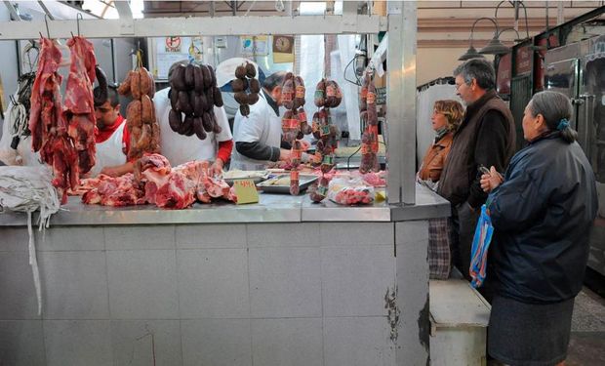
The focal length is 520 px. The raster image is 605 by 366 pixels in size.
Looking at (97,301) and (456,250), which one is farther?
(456,250)

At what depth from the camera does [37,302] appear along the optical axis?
2.85 meters

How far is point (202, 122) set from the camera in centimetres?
351

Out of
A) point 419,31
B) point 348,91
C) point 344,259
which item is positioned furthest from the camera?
point 419,31

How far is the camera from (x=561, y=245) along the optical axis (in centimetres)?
277

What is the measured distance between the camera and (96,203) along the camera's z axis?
116 inches

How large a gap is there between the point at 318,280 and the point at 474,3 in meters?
10.5

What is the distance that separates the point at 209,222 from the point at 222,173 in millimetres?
1317

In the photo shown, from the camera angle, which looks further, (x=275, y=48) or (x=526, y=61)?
(x=526, y=61)

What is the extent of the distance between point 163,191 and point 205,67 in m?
1.01

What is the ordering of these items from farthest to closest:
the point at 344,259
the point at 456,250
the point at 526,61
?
1. the point at 526,61
2. the point at 456,250
3. the point at 344,259

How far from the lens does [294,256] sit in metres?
2.74

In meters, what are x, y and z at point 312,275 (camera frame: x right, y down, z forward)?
(0.05, 0.49, 2.75)

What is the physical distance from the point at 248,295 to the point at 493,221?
1.39 meters

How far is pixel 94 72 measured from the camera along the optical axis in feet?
9.70

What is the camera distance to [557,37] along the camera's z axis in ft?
22.4

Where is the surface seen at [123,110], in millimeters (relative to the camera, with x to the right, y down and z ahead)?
(-2528, -1019, 7371)

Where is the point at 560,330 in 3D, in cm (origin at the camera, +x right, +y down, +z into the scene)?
(143, 82, 290)

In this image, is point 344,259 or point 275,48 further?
point 275,48

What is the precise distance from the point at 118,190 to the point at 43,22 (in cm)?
96

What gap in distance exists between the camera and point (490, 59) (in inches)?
492

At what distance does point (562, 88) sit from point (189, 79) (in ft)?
14.7

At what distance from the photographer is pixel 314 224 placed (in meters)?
2.71
